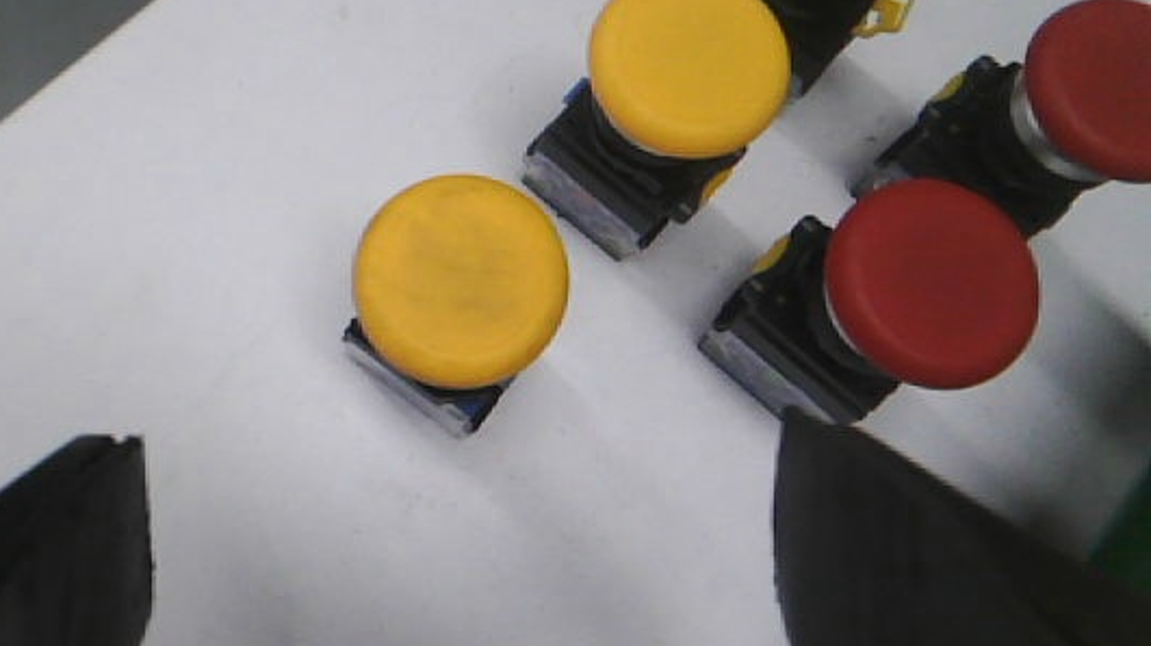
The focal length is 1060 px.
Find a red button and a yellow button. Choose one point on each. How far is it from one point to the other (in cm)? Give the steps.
Red button: at (930, 280), depth ≈ 18.9 cm
Yellow button: at (460, 274), depth ≈ 18.4 cm
Offset across the image ≈ 8.3 cm
Depth offset = 18.9 - 18.4 = 0.5 cm
Straight-line distance = √(offset across the image² + depth offset²) = √(8.3² + 0.5²) = 8.3 cm
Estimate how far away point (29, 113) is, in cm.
26.3
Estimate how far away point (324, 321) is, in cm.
25.4
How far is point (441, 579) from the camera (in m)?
0.24
